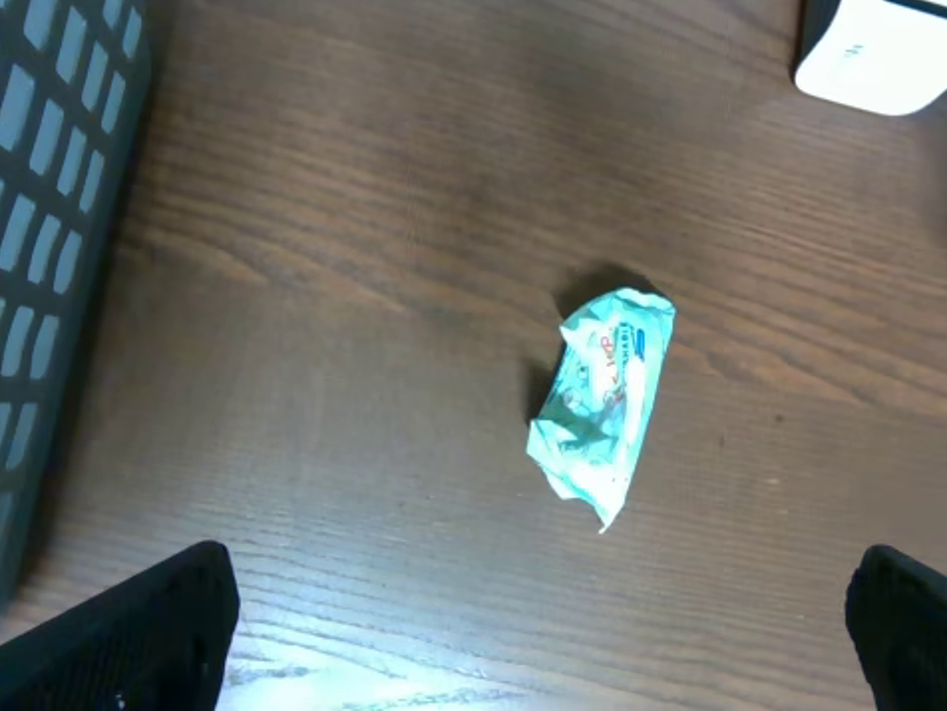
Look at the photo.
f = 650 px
For the teal packet, the width is 5.3 centimeters.
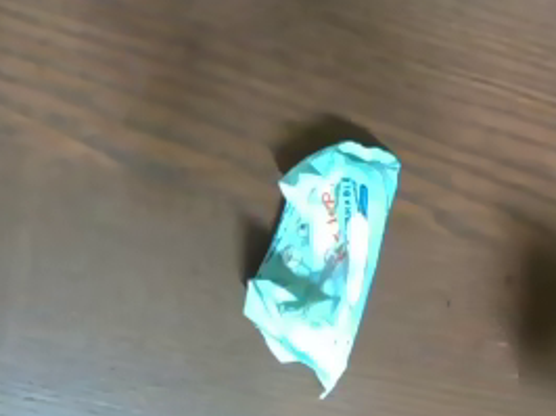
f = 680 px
For the crumpled teal packet, the width is 5.1 centimeters.
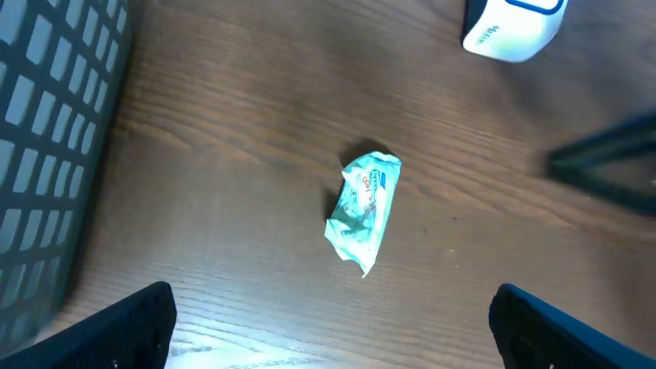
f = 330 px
For the packet, the width is 5.1 centimeters.
